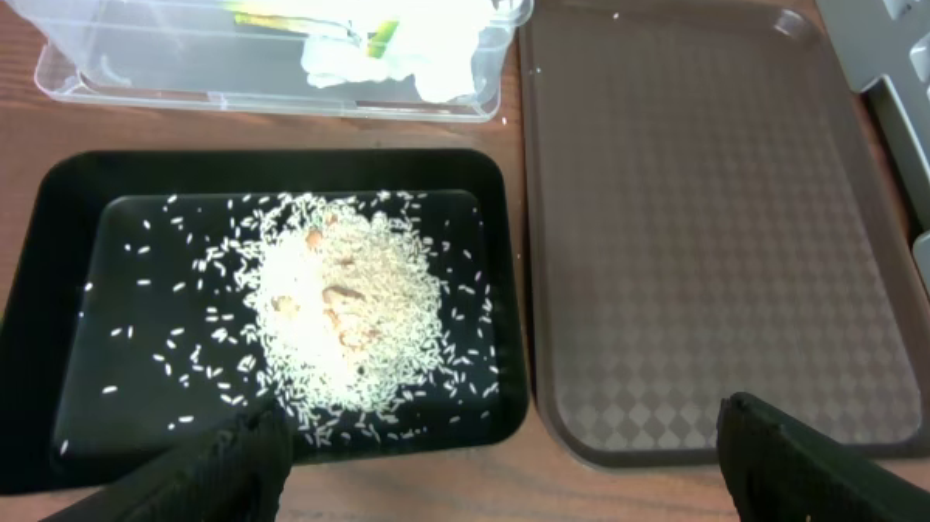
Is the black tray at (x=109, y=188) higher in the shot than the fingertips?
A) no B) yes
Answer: B) yes
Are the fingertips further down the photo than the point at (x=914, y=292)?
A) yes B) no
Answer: A) yes
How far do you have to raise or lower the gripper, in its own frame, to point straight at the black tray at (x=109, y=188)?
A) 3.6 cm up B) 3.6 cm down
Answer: B) 3.6 cm down
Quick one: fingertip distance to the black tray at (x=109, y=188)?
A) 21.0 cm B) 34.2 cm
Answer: B) 34.2 cm
